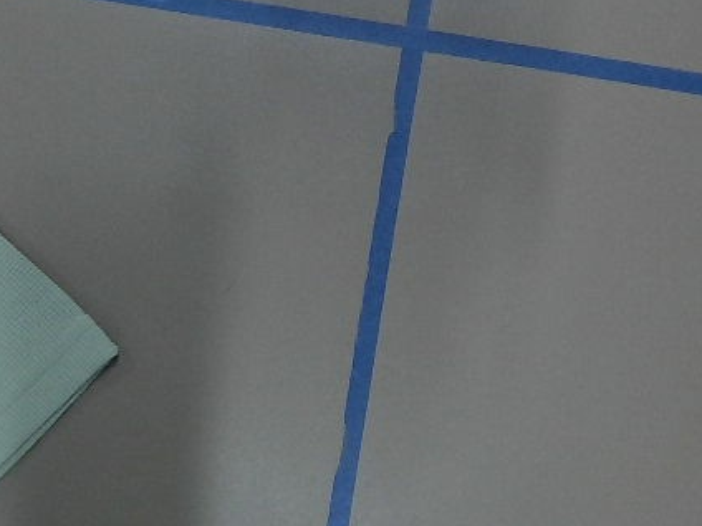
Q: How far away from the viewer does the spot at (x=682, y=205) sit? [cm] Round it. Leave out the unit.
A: 37
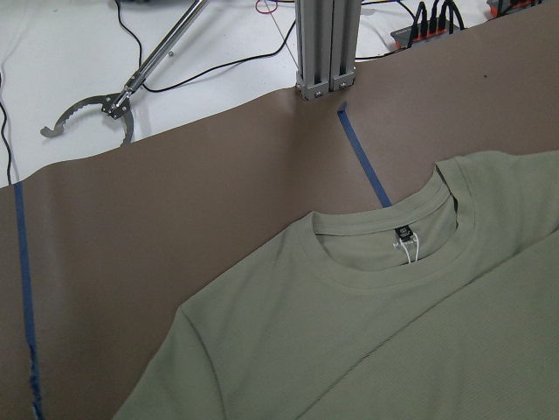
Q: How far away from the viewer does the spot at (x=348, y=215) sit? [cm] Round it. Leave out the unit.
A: 44
